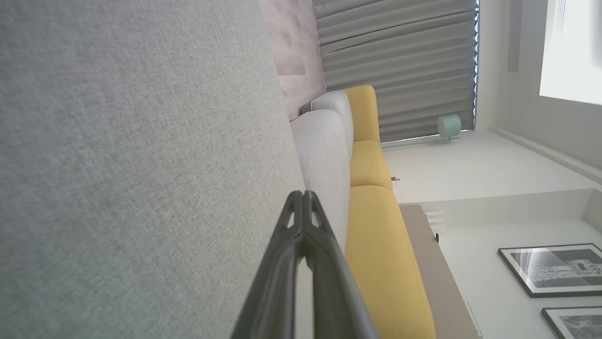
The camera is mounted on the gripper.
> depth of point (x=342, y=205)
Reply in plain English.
Looking through the camera, point (x=342, y=205) is about 96.7 centimetres away.
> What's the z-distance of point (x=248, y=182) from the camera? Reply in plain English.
The estimated depth of point (x=248, y=182) from the camera is 22.7 centimetres.
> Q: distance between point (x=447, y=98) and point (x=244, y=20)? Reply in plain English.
The straight-line distance between point (x=447, y=98) and point (x=244, y=20) is 366.9 centimetres.
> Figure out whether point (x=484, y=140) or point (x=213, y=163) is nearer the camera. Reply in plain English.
Of point (x=213, y=163) and point (x=484, y=140), the one in front from the camera's view is point (x=213, y=163).
